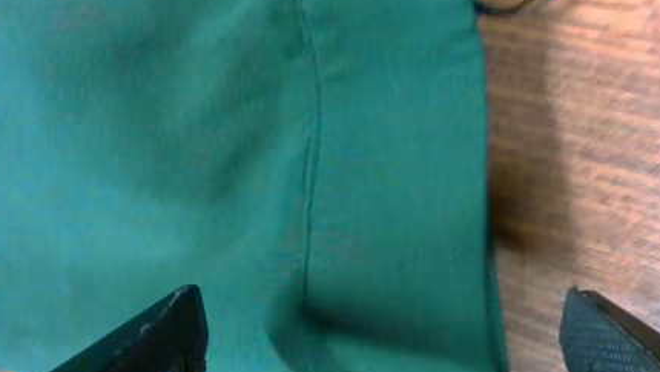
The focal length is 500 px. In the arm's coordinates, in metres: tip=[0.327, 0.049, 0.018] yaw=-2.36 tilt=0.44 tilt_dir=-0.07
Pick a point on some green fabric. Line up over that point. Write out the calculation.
Green fabric: pixel (197, 86)
Going straight down, the gripper lands at: (429, 262)
Offset right in the picture ≈ -0.069 m
Offset up in the picture ≈ 0.042 m
Picture right, in the arm's axes = (cos(yaw), sin(yaw)) = (cos(-2.36), sin(-2.36)) = (-0.710, -0.704)
Picture up, in the arm's axes = (-sin(yaw), cos(yaw)) = (0.704, -0.710)
Move = offset right * picture right + offset up * picture up = -0.069 * (-0.710, -0.704) + 0.042 * (0.704, -0.710) = (0.079, 0.019) m
New position = tip + move = (0.327, 0.049) + (0.079, 0.019) = (0.406, 0.068) m
Distance to move = sqrt(0.079^2 + 0.019^2) = 0.081 m
Lined up to begin with (within 0.02 m)? 0.081 >= 0.02, so no
